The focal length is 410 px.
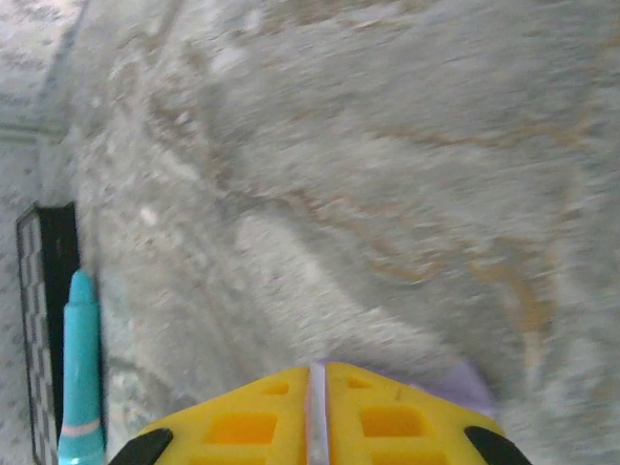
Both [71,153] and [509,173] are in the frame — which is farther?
[71,153]

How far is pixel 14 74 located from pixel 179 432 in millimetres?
683

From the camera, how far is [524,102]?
119 mm

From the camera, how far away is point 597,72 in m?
0.105

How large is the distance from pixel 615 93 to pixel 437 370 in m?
0.100

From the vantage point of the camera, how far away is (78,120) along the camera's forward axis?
0.486 meters

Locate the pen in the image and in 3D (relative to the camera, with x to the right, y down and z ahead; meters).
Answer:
[80, 365], at (-0.248, 0.144, 0.442)

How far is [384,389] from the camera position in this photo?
3.01 inches

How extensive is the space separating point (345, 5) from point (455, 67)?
2.42 inches

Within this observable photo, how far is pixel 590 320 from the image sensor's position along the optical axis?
0.109m

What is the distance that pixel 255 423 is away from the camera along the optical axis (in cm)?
7.2

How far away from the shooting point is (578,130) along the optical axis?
0.109 m

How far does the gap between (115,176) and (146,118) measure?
9.2 cm

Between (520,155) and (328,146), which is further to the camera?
(328,146)

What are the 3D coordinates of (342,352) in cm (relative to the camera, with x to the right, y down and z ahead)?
(1.4, 5.3, 18.0)

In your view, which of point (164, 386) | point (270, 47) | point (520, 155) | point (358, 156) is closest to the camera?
point (520, 155)

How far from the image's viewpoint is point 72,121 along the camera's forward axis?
0.507 m

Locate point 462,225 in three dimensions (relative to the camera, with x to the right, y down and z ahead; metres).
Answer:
(0.051, -0.002, 0.136)
